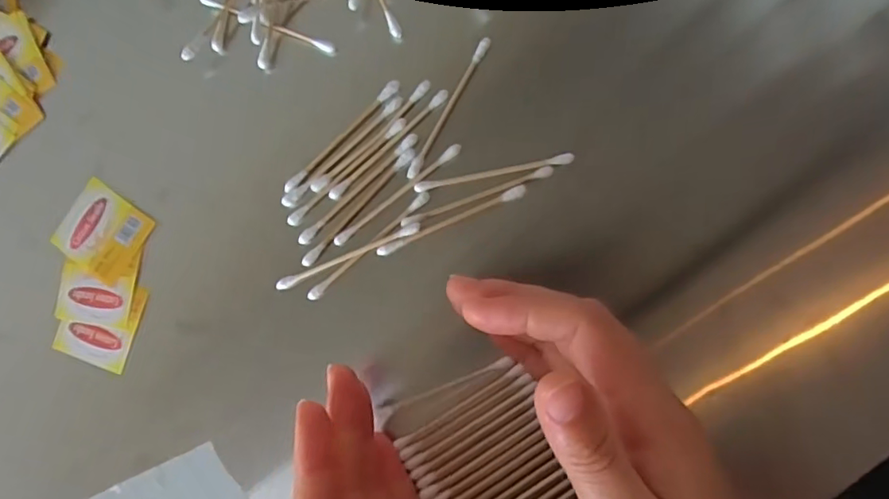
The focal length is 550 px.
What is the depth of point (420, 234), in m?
0.246
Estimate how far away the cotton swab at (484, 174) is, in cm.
25.2
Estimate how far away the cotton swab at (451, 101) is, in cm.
25.4
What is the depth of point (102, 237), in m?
0.268
